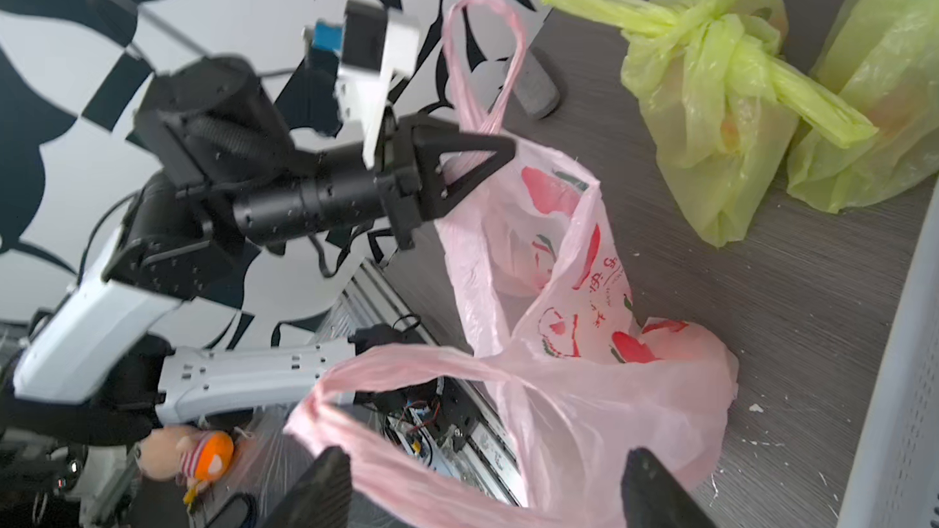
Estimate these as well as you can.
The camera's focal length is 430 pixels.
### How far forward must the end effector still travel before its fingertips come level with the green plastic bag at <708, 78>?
32.1 cm.

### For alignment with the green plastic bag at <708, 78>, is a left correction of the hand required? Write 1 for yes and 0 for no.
0

